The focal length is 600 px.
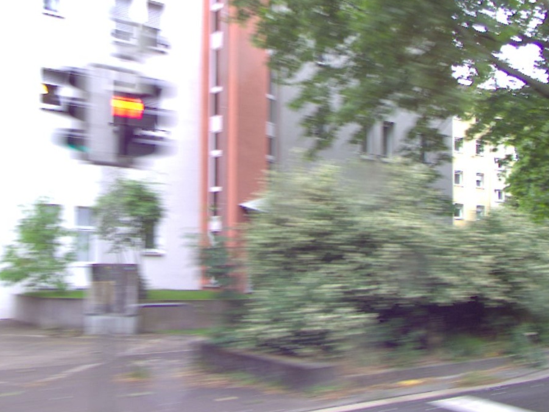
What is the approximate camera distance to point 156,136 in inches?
210

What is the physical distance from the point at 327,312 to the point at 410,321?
1406 millimetres

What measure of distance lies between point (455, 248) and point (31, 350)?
6922 millimetres

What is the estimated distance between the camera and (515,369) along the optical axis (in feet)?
25.7

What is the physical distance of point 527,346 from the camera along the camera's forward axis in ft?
27.4

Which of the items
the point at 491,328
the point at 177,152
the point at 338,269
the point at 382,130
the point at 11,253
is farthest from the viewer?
the point at 382,130

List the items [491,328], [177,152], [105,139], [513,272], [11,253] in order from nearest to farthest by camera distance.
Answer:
[105,139] → [513,272] → [491,328] → [11,253] → [177,152]

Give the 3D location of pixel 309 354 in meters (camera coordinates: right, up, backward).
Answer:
(0.37, -1.59, -6.75)

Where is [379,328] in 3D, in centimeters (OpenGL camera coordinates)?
(123, -142, -745)

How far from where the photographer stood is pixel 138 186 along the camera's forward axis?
1328 cm

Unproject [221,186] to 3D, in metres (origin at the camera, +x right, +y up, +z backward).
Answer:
(-1.68, 0.59, -18.69)

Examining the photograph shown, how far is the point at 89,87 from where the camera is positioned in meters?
5.22

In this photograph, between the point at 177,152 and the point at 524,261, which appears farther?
the point at 177,152

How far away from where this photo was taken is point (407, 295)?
7811mm

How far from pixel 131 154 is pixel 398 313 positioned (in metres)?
4.06

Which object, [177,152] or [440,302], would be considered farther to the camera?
[177,152]

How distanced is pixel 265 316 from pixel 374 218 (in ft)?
5.67

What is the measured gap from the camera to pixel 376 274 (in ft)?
23.6

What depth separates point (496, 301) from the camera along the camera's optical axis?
942cm

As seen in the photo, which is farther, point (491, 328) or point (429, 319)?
point (491, 328)

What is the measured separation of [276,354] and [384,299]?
5.20 feet

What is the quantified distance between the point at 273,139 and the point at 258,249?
13.1 meters

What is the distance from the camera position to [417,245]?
25.1 feet
